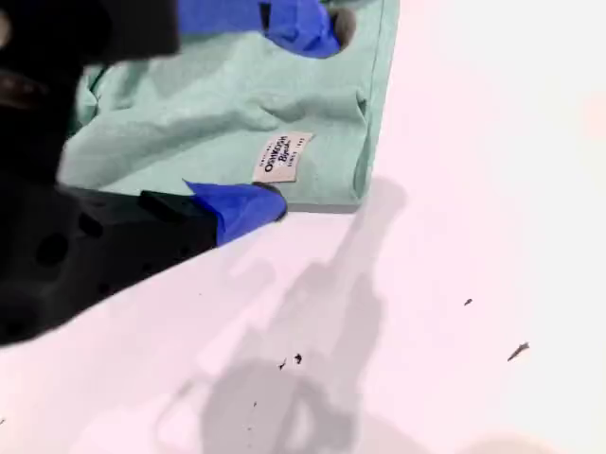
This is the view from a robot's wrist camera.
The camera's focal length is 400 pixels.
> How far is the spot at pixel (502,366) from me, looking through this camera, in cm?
11.6
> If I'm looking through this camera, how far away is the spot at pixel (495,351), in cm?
11.8
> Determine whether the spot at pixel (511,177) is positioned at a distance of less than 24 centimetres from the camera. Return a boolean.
True
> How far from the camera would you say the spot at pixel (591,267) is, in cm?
11.4
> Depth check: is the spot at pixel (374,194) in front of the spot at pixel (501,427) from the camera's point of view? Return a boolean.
False
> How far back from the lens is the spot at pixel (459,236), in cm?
13.2
